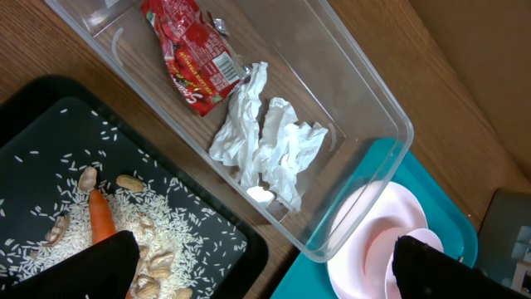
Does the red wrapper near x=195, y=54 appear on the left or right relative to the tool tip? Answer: Going by the photo, left.
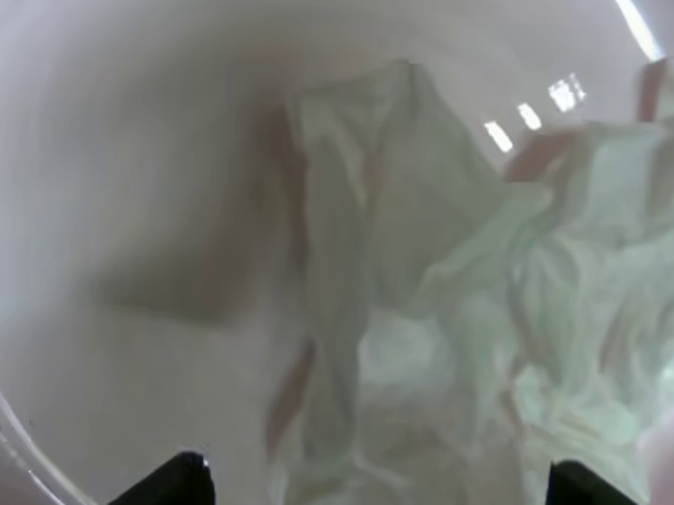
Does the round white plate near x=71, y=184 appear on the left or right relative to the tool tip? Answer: Going by the photo, left.
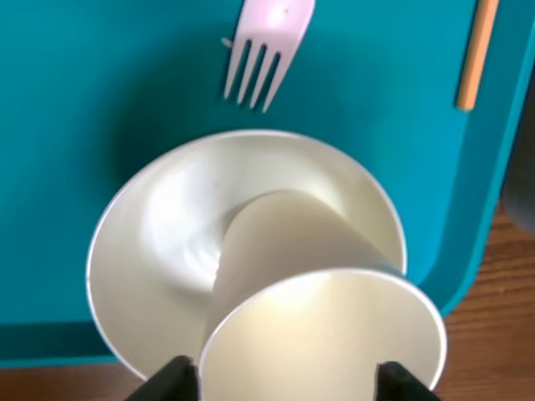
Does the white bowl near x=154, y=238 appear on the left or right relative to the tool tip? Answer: Going by the photo, left.
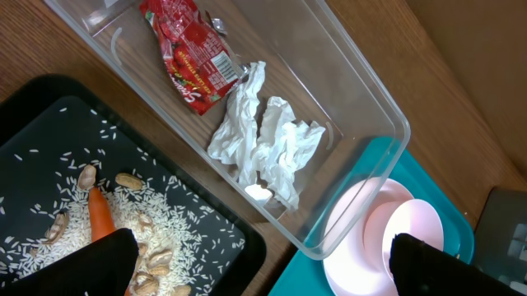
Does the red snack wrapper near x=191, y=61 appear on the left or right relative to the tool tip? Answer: Going by the photo, left.
